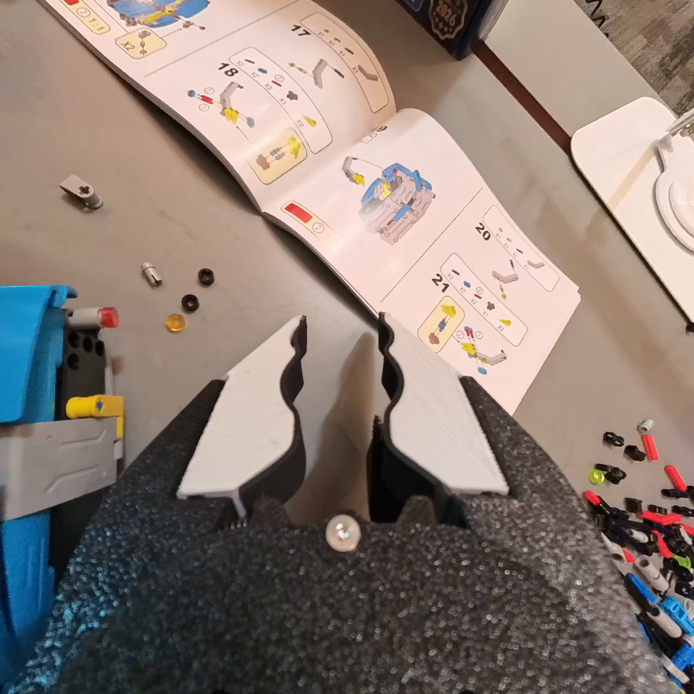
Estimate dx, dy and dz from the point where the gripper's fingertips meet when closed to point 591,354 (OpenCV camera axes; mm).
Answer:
(170, 21, 49)

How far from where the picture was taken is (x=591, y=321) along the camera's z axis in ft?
0.68

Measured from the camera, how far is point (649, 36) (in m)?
1.73

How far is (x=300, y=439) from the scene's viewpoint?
0.242ft

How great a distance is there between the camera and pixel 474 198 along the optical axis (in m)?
0.19

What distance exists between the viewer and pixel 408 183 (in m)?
0.18

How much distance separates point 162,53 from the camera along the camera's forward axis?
0.16 meters

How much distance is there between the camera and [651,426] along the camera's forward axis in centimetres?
19.4

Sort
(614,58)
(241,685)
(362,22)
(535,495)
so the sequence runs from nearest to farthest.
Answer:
(241,685), (535,495), (362,22), (614,58)

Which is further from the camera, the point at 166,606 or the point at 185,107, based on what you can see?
the point at 185,107

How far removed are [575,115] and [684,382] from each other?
0.24 metres

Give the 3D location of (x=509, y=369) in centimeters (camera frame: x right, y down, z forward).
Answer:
(10.0, 1.4, 17.9)

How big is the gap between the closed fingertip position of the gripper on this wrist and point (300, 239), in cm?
4.9

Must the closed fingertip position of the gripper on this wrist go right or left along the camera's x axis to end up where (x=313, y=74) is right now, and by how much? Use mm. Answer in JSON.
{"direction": "left", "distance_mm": 19}

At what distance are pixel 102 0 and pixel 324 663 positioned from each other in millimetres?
297

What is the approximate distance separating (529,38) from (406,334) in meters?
0.34

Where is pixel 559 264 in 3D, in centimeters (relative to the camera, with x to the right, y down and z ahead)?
(15.5, -6.0, 21.3)

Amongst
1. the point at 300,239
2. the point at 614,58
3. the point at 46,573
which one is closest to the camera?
the point at 46,573

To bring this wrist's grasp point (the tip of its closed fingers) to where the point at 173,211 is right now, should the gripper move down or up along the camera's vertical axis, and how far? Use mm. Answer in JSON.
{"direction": "up", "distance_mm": 56}

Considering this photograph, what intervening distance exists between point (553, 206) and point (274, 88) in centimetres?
21.3

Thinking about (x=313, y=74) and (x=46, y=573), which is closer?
(x=46, y=573)

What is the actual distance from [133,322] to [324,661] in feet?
0.48

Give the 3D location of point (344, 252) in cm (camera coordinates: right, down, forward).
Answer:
(-0.1, -5.1, 15.7)

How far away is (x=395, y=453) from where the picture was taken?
70 mm

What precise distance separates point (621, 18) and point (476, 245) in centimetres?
281.1

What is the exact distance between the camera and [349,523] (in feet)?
0.18

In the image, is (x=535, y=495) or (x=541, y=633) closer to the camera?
(x=541, y=633)
